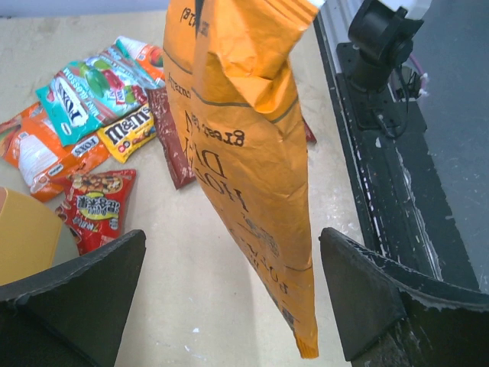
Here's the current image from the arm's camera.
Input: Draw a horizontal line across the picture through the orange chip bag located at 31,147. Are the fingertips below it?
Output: yes
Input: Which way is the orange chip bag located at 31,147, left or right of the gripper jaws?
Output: left
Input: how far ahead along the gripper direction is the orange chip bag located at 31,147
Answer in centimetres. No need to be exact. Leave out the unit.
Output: 26
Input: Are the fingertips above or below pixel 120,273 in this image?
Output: above
